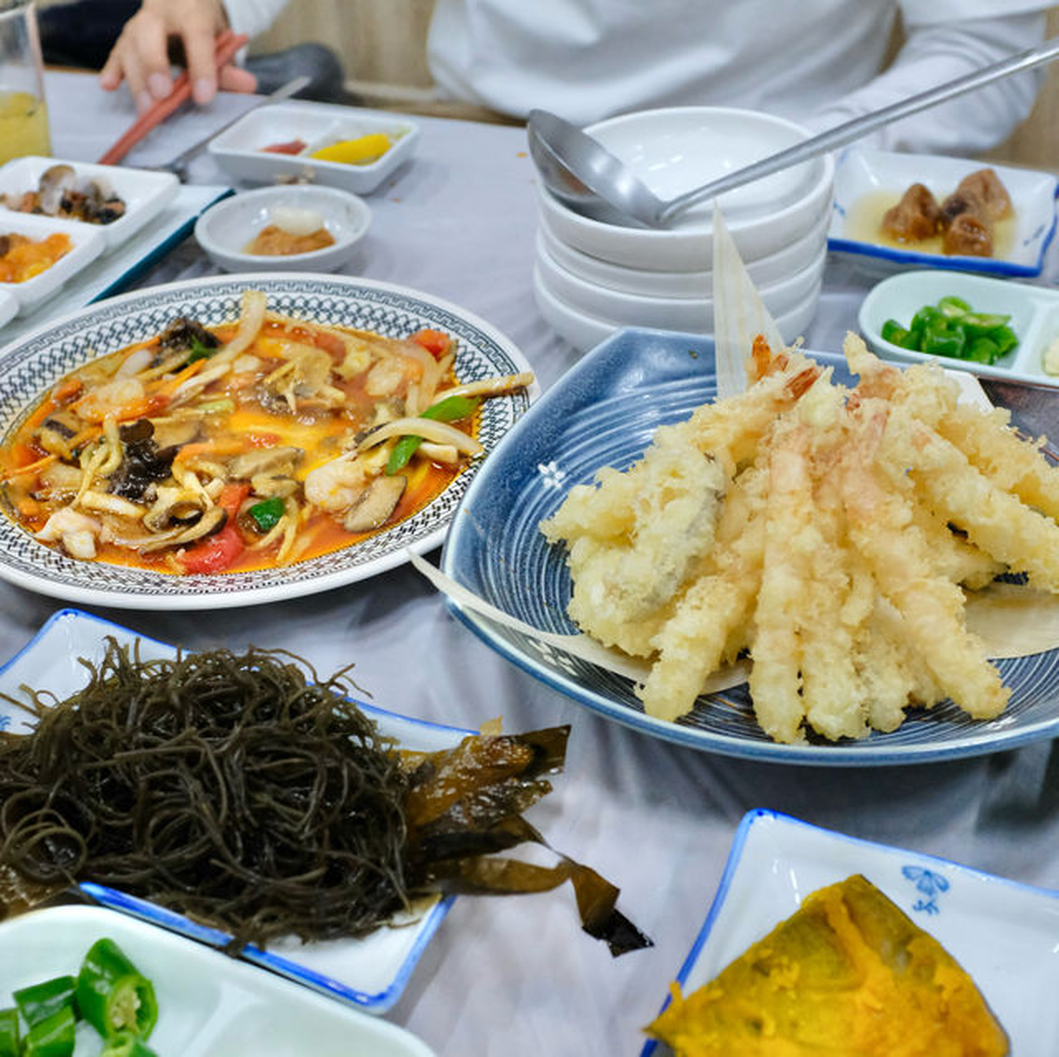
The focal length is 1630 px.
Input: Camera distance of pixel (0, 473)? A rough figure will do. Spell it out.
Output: Sixty-eight centimetres
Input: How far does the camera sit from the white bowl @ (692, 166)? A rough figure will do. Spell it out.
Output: Seventy-four centimetres
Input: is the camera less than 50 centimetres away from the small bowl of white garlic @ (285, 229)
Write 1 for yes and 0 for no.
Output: 0
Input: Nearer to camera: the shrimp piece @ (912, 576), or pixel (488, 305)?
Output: The shrimp piece @ (912, 576)
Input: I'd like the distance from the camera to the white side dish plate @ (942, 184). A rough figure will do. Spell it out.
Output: Eighty-six centimetres
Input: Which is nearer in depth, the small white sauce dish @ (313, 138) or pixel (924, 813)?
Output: Pixel (924, 813)
